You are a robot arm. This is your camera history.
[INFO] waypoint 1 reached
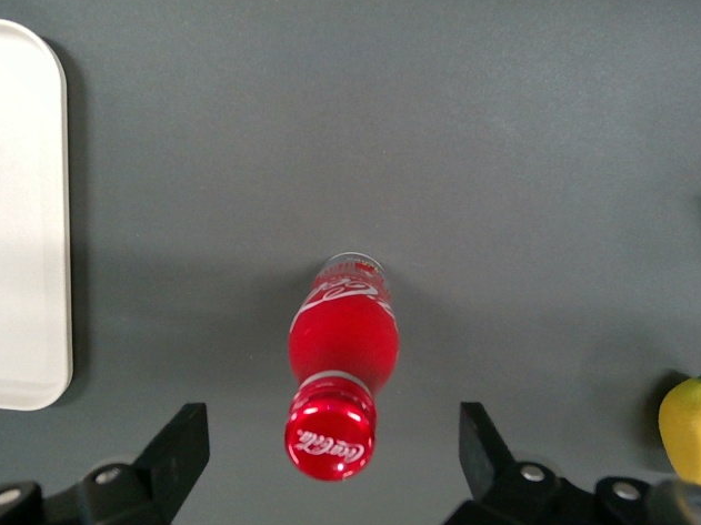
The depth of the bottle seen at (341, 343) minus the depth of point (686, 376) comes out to -150 mm.
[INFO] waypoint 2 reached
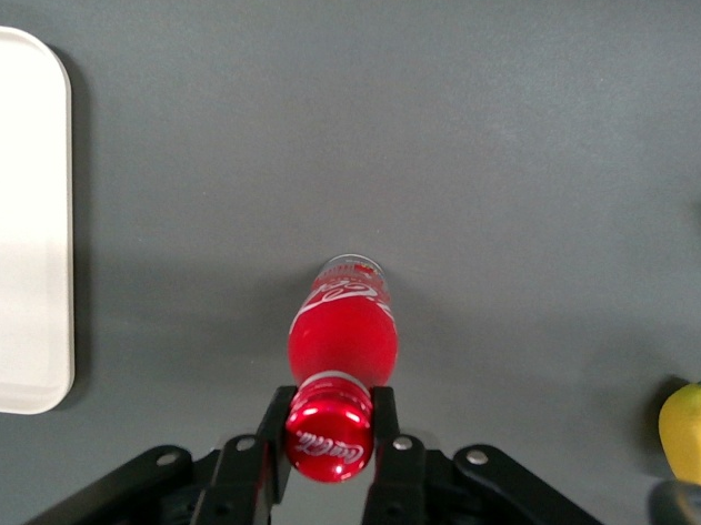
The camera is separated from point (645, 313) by 309 mm.
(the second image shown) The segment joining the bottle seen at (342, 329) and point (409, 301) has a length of 141 mm.
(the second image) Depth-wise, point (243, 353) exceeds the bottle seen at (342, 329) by 143 mm.
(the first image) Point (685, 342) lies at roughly 312 mm from the camera.
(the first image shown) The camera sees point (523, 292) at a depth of 307 mm.
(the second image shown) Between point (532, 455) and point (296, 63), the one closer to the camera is point (296, 63).
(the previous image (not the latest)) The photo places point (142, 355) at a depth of 321 mm.
